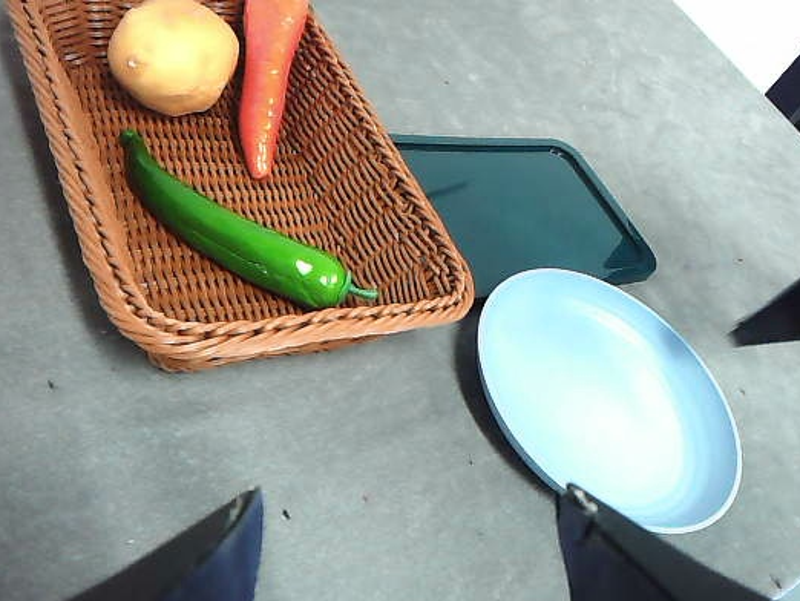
Tapping the potato on its right side as the camera sees it: will that move the potato away from the pepper at pixel (304, 275)?
[a] yes [b] no
a
Drawing a vertical divider line midway between the pepper at pixel (304, 275) and the potato, which side of it is the pepper at pixel (304, 275) on, left or right?
[a] left [b] right
b
Moving the plate at pixel (601, 394) away from the photo's centre by pulling: which side is the puller on, right or left?
[a] left [b] right
b
